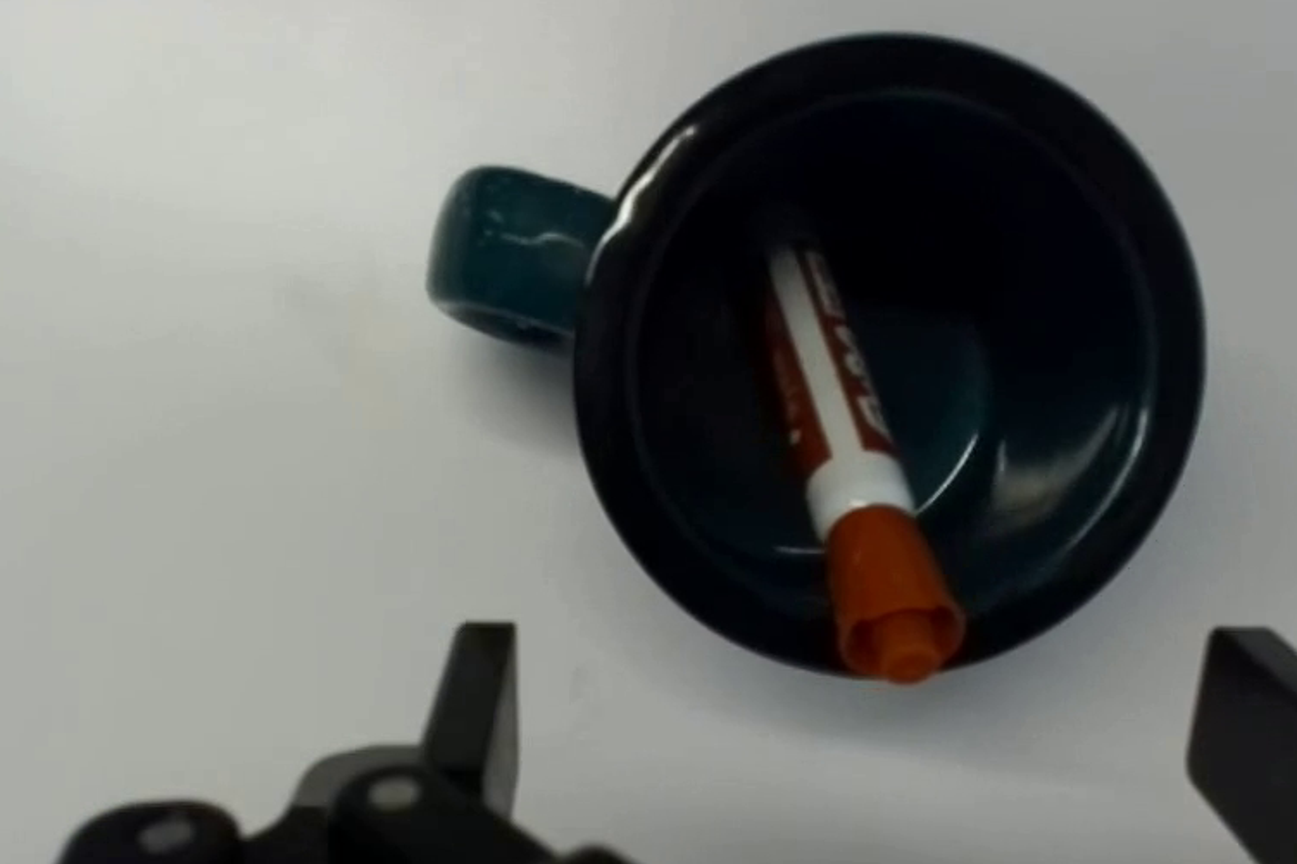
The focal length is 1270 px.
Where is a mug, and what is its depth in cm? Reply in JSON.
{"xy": [975, 195], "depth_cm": 23.2}
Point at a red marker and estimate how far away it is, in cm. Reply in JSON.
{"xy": [899, 618], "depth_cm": 18.9}
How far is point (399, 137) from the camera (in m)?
0.29
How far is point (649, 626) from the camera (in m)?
0.30
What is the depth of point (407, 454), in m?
0.29
